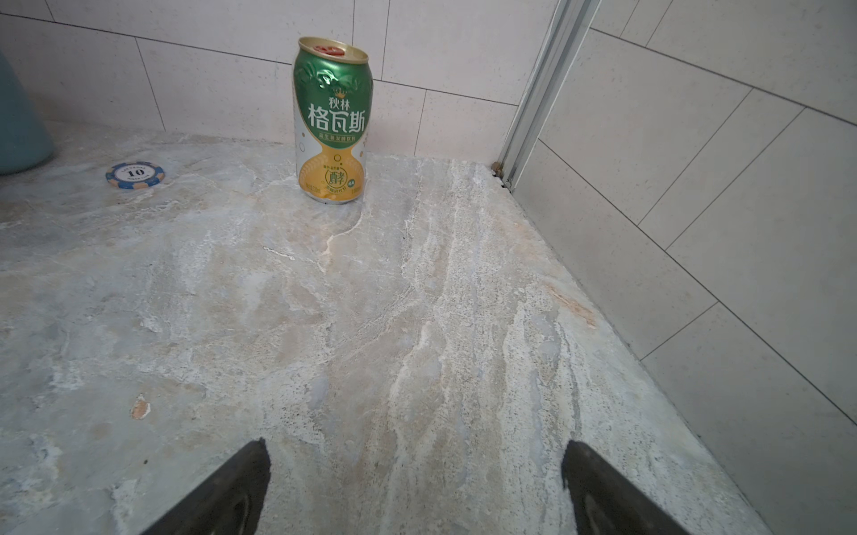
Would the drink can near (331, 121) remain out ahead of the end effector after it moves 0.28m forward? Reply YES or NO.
NO
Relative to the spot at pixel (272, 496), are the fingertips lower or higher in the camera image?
In the camera image, the fingertips appear higher than the spot at pixel (272, 496).
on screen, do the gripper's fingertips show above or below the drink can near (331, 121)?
The gripper's fingertips appear below the drink can near (331, 121) in the picture.
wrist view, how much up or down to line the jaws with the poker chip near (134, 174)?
0.052m up in the tool frame.
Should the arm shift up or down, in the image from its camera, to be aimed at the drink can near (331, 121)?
Up, toward the drink can near (331, 121).
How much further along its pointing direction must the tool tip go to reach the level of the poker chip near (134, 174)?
0.225m from the fingertips.
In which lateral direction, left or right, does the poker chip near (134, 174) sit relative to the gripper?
Left for the poker chip near (134, 174).
